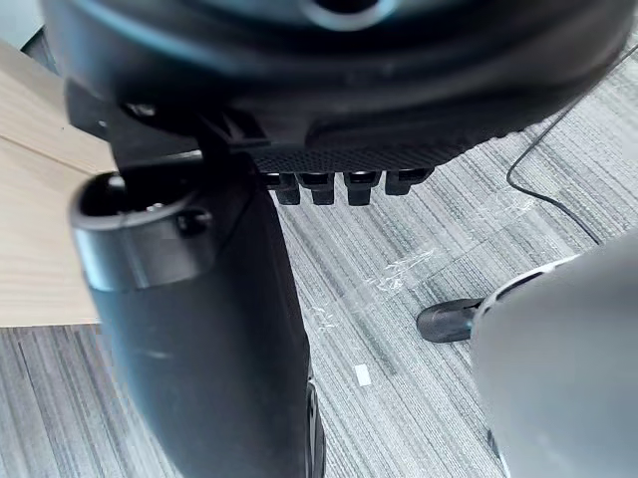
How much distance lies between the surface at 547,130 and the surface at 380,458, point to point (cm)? 70.3 centimetres.
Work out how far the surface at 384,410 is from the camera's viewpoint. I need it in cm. 57.1 centimetres.
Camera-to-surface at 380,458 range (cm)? 55.9 centimetres.
